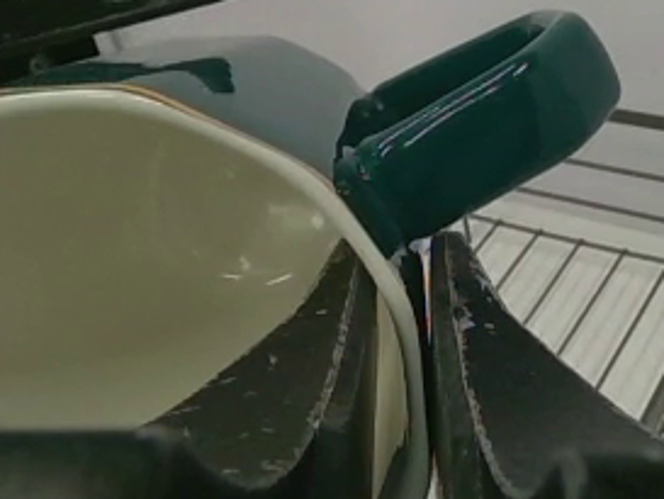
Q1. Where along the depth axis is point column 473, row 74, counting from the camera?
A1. It's about 12.3 centimeters away.

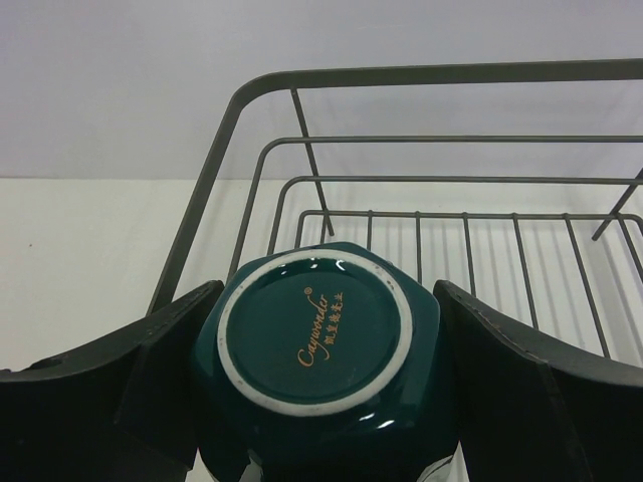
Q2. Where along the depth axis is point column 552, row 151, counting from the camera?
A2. It's about 25.7 centimeters away.

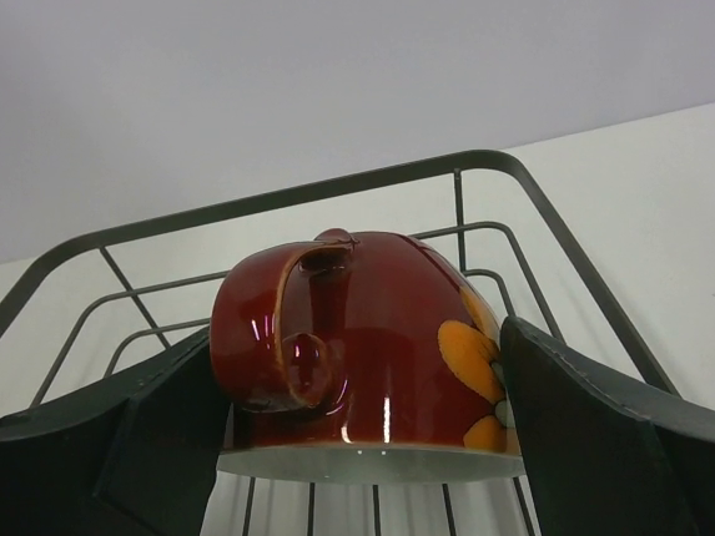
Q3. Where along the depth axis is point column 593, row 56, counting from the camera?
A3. It's about 40.3 centimeters away.

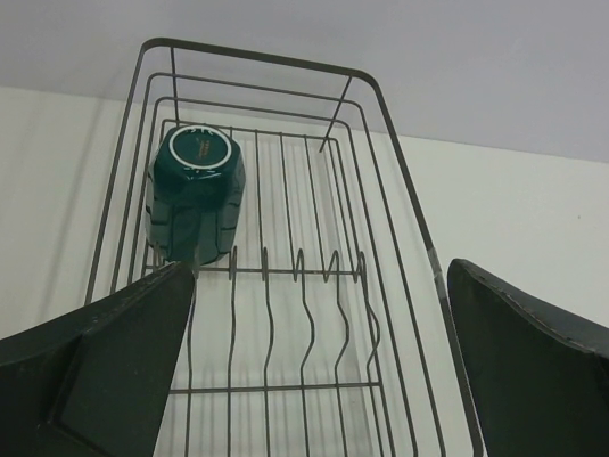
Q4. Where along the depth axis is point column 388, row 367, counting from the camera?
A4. It's about 42.2 centimeters away.

